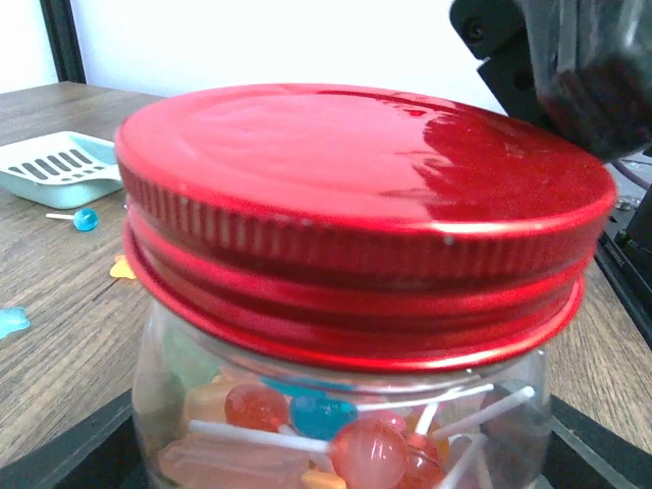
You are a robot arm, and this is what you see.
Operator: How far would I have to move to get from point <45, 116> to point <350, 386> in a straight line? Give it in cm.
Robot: 62.1
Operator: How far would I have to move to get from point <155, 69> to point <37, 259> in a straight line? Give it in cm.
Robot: 52.6
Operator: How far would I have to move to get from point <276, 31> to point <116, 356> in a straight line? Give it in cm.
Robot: 53.1
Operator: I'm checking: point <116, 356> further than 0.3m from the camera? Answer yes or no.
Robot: No.
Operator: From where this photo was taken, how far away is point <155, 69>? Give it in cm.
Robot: 64.5
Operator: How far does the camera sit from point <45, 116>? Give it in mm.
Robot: 511
